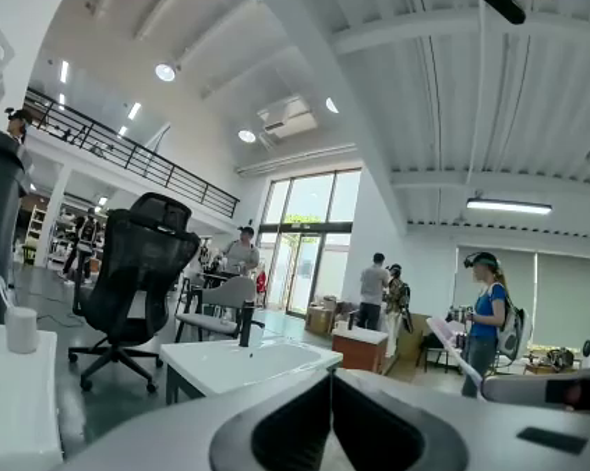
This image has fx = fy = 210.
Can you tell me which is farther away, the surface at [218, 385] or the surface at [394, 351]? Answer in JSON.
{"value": "surface at [394, 351]"}

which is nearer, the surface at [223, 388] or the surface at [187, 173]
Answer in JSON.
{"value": "surface at [223, 388]"}

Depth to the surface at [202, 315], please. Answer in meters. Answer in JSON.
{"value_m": 1.45}

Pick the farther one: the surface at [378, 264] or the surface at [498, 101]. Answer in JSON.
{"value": "surface at [378, 264]"}

